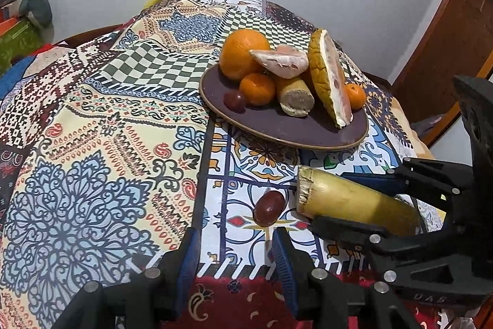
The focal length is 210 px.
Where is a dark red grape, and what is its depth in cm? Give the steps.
Location: (234, 100)
Edges: (223, 97), (247, 104)
Apparent size = sqrt((247 - 223)^2 + (104 - 97)^2) = 25 px
Real size ≈ 2.3 cm
Distance from the camera = focal length * real size / apparent size = 210 * 2.3 / 25 = 19.3 cm
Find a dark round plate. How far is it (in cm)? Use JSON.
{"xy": [313, 131], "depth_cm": 19.9}
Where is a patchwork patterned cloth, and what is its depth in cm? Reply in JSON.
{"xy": [107, 154], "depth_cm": 14.5}
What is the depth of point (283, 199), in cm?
15.0
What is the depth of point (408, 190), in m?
0.133
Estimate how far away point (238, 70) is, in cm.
20.6
